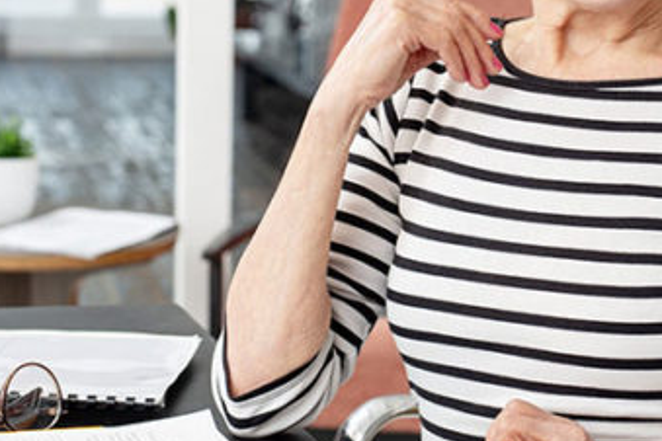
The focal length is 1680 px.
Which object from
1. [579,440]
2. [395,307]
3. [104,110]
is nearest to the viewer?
[579,440]

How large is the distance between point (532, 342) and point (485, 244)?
102mm

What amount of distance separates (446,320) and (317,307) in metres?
0.12

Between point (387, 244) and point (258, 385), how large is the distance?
0.26 m

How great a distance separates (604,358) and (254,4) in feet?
6.35

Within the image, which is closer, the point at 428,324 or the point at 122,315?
the point at 428,324

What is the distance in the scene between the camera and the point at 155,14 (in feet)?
10.9

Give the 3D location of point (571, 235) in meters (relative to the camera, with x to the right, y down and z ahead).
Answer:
(0.21, 0.01, 1.49)

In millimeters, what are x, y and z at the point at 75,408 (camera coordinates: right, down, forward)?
(-220, 162, 1471)

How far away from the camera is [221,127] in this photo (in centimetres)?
332

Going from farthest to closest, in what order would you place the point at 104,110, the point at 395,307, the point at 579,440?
the point at 104,110 > the point at 395,307 > the point at 579,440

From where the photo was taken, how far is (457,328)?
4.98 feet

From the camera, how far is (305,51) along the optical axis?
337 centimetres

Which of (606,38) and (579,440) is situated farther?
(606,38)

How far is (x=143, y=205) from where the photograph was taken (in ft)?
11.2

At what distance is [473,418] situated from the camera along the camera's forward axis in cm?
152

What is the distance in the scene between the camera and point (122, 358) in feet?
5.27

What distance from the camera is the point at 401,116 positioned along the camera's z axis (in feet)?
5.34

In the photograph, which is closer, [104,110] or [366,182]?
[366,182]

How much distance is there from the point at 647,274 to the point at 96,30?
222cm

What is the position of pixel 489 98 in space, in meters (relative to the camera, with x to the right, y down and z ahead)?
(0.15, -0.12, 1.60)

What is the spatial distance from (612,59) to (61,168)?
2.10m

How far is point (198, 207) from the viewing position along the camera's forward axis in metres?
3.34
